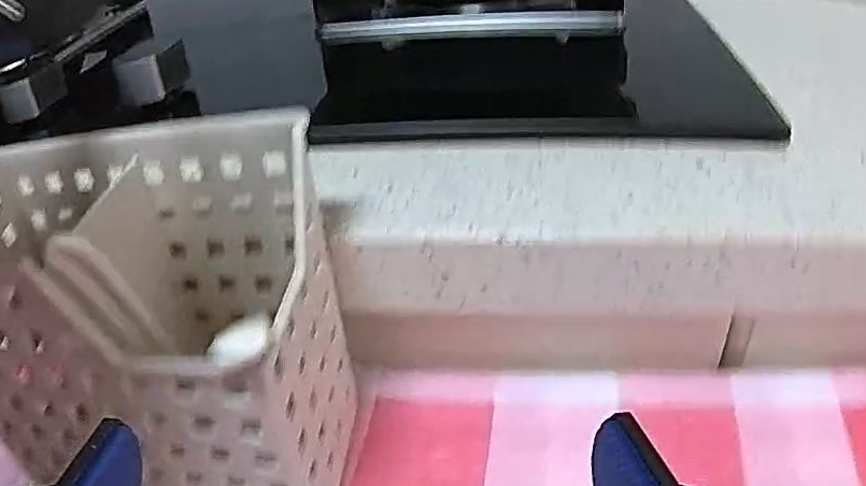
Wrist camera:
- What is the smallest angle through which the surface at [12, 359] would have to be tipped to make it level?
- 89 deg
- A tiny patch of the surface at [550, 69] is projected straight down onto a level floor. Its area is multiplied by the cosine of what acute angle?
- 1 deg
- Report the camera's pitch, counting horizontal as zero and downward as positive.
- 35 deg
